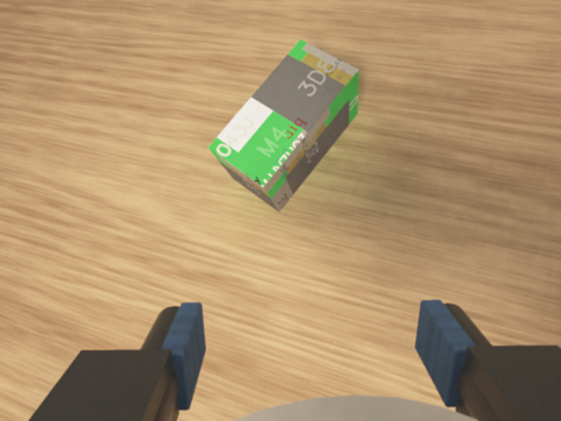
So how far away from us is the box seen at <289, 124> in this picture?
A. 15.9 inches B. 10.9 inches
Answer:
B.
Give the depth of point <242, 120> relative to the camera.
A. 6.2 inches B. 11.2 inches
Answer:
B.
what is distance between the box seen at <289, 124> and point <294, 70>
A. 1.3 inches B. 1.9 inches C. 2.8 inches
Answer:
B.
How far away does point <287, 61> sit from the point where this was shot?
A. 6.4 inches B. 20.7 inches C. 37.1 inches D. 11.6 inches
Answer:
D.
